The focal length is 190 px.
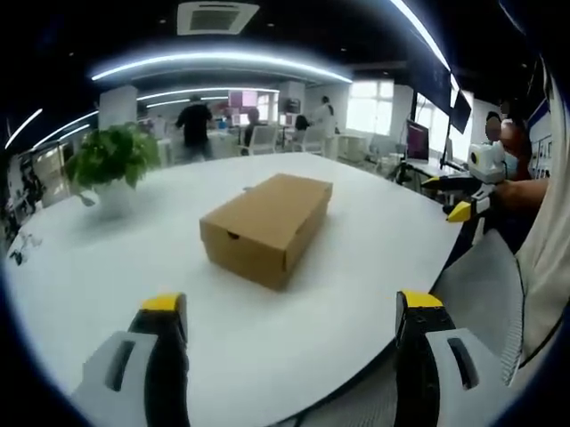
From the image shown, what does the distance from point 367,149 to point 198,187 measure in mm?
4890

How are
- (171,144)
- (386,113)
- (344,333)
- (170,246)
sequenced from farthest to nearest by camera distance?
(386,113), (171,144), (170,246), (344,333)

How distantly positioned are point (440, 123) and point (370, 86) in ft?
7.36

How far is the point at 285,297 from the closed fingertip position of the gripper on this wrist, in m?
0.17

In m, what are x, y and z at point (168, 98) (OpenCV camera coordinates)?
(-3.524, -3.262, 3.795)

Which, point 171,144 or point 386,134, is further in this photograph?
point 386,134

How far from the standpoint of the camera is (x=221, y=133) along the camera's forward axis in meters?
2.80

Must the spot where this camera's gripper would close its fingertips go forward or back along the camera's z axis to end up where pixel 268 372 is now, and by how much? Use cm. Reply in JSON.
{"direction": "forward", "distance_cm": 3.6}

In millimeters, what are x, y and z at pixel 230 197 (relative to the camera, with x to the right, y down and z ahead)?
(-200, -49, 588)

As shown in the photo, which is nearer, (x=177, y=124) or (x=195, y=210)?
(x=195, y=210)

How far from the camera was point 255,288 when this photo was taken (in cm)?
28.1

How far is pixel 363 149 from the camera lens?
4.60 metres

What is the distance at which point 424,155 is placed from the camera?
0.94m

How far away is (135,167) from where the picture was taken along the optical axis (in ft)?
1.30

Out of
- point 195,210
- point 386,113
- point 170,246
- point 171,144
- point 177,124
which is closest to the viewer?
point 170,246

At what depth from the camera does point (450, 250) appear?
0.37 metres

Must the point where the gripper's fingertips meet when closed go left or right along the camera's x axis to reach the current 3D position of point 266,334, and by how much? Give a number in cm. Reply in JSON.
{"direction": "left", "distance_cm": 3.1}

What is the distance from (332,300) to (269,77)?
645.4 cm

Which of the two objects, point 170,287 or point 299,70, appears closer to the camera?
point 170,287

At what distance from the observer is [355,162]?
4797 mm

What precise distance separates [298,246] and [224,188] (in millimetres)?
464

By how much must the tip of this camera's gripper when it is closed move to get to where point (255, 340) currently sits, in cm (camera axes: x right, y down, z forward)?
(-4.5, 11.5, 7.5)

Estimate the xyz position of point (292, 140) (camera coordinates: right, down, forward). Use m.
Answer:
(0.015, -1.487, 3.696)

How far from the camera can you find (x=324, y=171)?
0.94m

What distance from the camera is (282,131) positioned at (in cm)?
385.1

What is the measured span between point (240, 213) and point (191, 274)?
145 millimetres

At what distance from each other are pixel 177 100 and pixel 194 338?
597.1 centimetres
